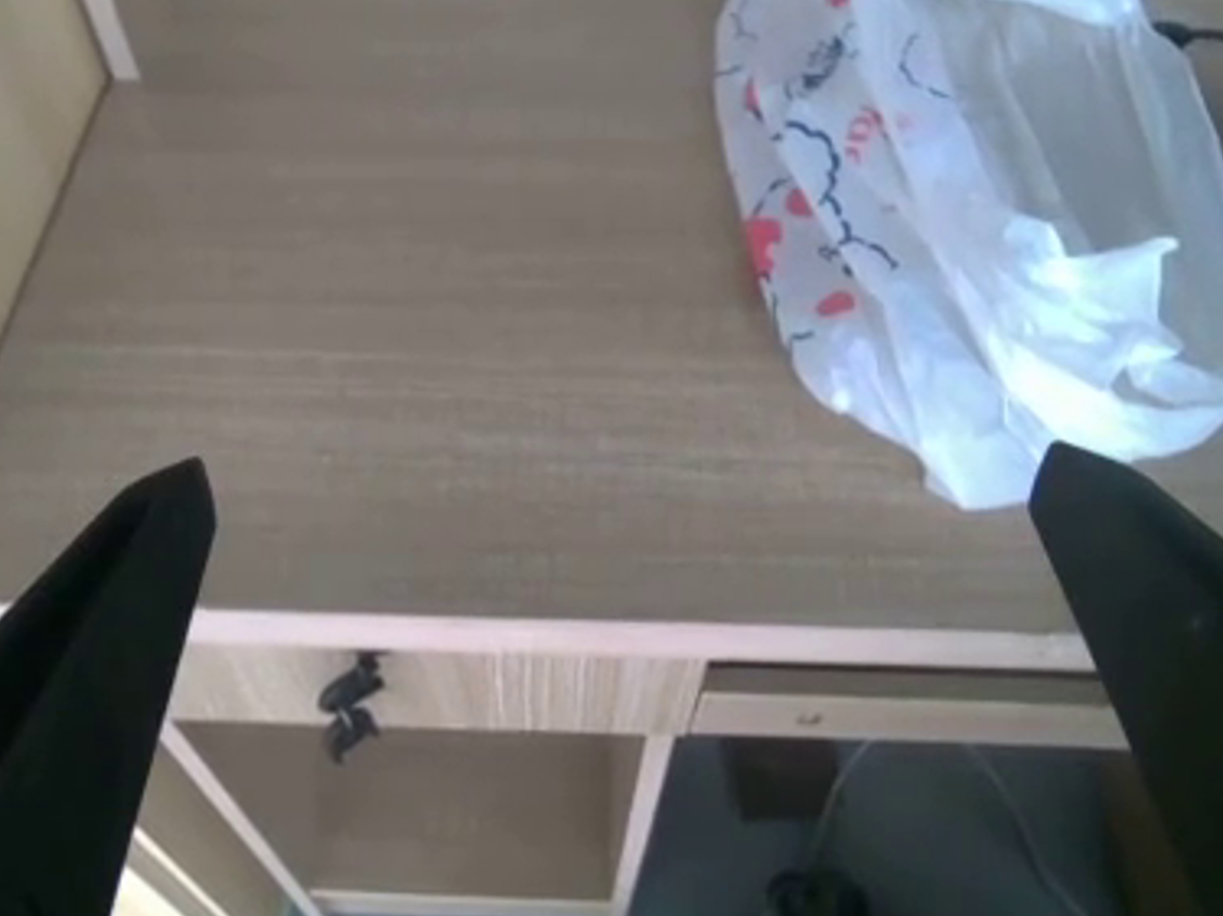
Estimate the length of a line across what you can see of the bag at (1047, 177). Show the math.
Physical size ≈ 21.3 cm
Edges: (751, 252), (1213, 136)
Apparent size = √((1213 - 751)² + (252 - 136)²) = 476 px
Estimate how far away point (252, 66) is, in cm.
57.4
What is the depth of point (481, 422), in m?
0.443
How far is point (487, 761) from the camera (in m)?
0.976
